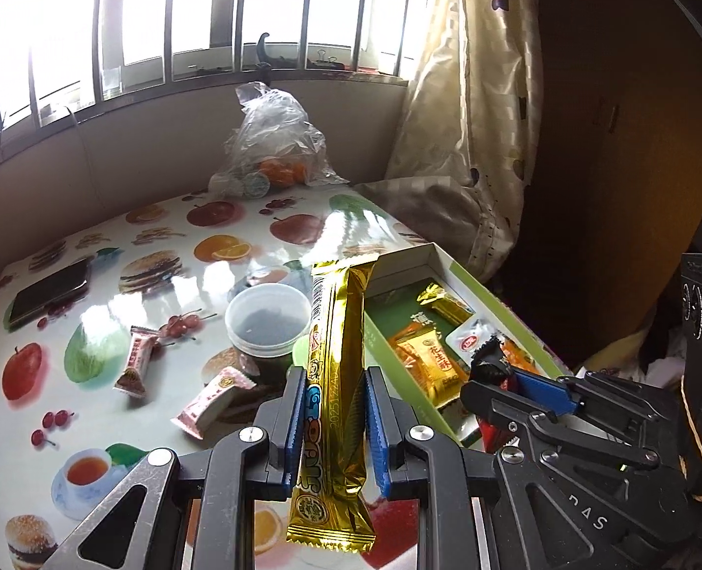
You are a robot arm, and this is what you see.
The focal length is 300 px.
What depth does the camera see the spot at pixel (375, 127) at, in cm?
about 70.9 cm
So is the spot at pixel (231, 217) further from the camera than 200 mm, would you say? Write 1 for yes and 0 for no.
1
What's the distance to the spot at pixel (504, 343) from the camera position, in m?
about 0.270 m
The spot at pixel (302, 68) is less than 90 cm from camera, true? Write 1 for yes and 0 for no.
1
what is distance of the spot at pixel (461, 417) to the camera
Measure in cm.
about 22.1 cm
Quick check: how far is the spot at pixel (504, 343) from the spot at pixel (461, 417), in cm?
about 9.4 cm
